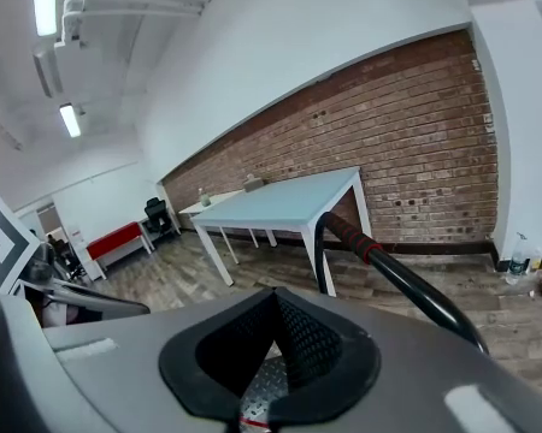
whether the point at (383, 64) is farther from the viewer than the point at (198, 270)

No.

Checking: how far is the point at (181, 282) from my camera right now? In feet, please. Roughly is fine. Just the number.

7

camera to the point at (413, 308) distance pls
In feet, please. Roughly is fine. Just the number.

3

How far into the scene is the point at (210, 84), counting from the camera? In feet, please. Roughly is fine. Just the number.

5

I need to know if the point at (267, 156) is closer than 10 feet to the camera.

Yes.

What's the distance to the point at (158, 178) from the camera position? In feet, please. Roughly is fine. Just the number.

12

